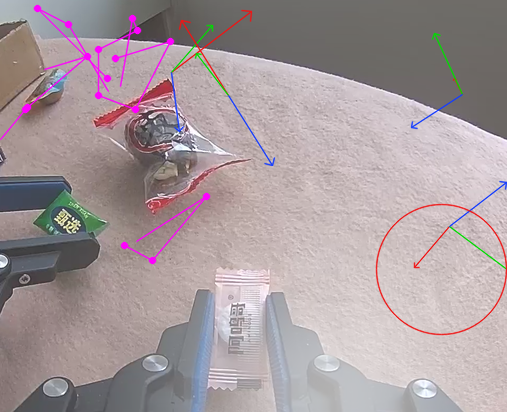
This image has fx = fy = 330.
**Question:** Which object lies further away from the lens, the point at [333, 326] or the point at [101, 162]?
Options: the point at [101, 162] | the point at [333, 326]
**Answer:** the point at [101, 162]

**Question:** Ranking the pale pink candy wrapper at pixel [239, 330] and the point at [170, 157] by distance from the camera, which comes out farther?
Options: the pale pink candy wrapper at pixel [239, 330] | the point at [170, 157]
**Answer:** the point at [170, 157]

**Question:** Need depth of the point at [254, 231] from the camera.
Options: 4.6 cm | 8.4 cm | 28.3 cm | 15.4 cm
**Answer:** 15.4 cm

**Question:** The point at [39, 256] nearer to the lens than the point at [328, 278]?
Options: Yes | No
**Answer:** Yes

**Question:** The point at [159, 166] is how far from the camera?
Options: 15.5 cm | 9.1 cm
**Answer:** 15.5 cm

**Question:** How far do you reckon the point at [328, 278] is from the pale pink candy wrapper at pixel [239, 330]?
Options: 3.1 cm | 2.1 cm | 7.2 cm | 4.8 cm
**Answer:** 4.8 cm

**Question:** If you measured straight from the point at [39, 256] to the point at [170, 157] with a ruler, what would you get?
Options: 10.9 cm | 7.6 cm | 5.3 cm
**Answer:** 7.6 cm

